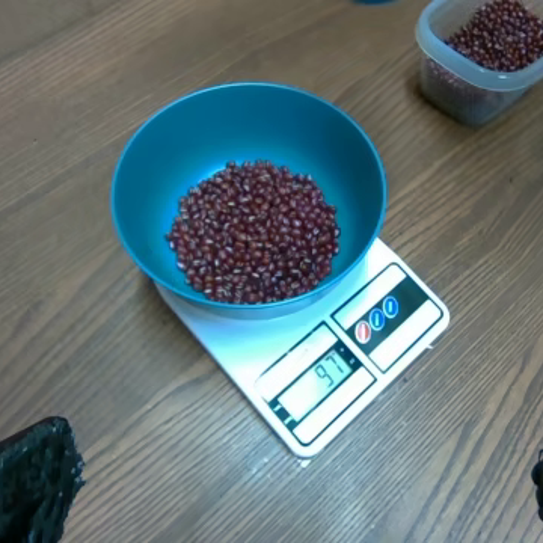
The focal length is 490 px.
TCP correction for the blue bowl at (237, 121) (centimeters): 5.9 left / 1.5 up
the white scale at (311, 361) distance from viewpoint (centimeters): 33.8
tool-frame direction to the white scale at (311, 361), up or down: down
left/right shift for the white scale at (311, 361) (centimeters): 0.5 left
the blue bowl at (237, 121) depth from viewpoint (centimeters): 35.5
